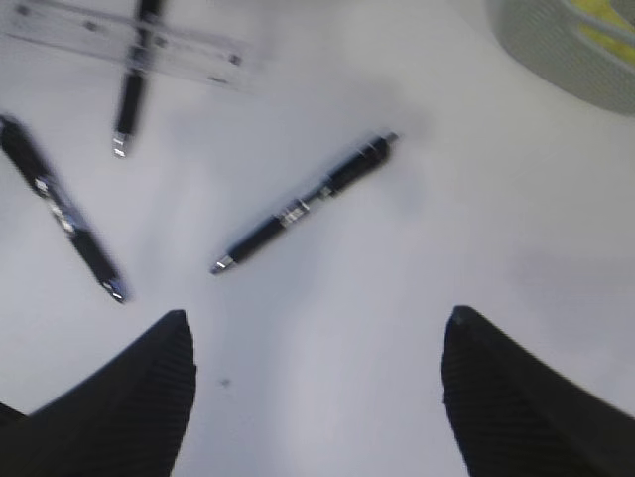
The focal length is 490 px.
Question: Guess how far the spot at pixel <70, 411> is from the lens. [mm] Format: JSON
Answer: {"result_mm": 75}

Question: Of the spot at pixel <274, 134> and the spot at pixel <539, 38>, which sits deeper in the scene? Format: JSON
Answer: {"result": "spot at pixel <274, 134>"}

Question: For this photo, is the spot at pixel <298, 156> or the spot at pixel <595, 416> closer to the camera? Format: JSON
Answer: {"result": "spot at pixel <595, 416>"}

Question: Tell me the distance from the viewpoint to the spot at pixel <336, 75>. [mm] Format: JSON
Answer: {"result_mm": 327}

